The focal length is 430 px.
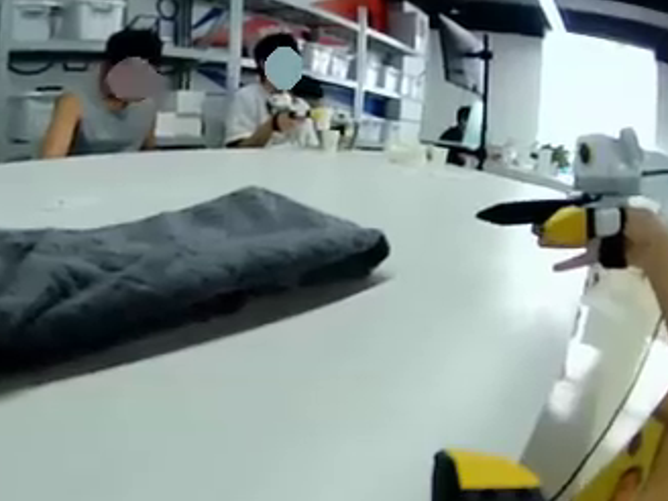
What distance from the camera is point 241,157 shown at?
1.197m

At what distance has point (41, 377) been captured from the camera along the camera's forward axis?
18.1 cm

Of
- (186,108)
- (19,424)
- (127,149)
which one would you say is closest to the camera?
(19,424)

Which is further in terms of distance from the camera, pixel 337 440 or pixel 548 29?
pixel 548 29

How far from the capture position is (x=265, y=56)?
209.4 centimetres

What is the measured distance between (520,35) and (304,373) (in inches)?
275.68

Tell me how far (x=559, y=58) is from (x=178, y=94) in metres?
5.469

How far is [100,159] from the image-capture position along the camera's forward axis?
96.5 centimetres

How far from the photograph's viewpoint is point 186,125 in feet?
7.980

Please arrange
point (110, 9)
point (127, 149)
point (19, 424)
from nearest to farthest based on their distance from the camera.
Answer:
point (19, 424) → point (127, 149) → point (110, 9)

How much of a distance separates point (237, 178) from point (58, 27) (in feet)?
6.586

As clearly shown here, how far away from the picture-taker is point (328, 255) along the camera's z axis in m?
0.352

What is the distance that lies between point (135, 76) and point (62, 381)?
155.8 cm

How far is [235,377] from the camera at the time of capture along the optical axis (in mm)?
222

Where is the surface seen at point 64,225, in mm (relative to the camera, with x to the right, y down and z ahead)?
(-311, -32, 429)

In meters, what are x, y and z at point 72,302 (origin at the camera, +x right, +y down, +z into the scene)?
(-0.143, 0.029, 0.204)

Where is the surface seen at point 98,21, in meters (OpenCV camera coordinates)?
(-1.234, -1.327, 1.908)

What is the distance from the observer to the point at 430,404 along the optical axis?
227 mm

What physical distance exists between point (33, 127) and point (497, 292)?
2.296m

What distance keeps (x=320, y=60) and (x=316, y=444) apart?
4.406 metres

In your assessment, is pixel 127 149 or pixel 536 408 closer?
pixel 536 408

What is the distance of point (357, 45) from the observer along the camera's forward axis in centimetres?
435.5

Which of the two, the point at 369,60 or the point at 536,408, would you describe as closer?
the point at 536,408
